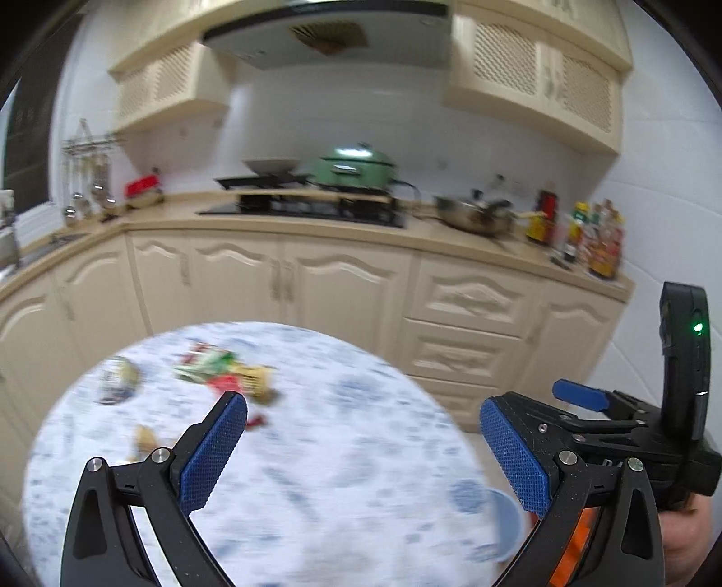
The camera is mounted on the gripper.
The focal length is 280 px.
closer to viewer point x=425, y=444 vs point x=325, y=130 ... point x=425, y=444
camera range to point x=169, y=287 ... 1062 millimeters
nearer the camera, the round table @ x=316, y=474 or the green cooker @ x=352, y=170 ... the round table
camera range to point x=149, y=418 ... 273 millimeters
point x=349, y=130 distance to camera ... 1169 millimeters
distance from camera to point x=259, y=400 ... 334 millimeters
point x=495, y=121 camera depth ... 1007 millimeters
